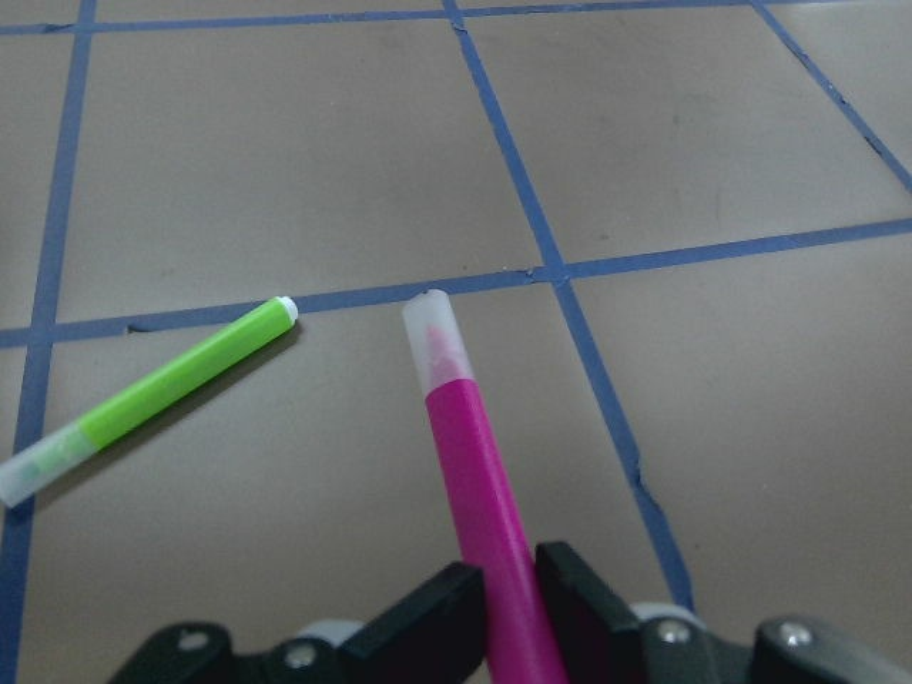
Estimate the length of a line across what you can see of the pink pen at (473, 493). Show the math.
Actual span ≈ 1.5 cm
Edge pixels: (448, 501), (507, 484)
Apparent span = √((507 − 448)² + (501 − 484)²) = 61 px
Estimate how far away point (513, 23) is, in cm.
46.1
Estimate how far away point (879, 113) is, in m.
0.441
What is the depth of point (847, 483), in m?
0.286
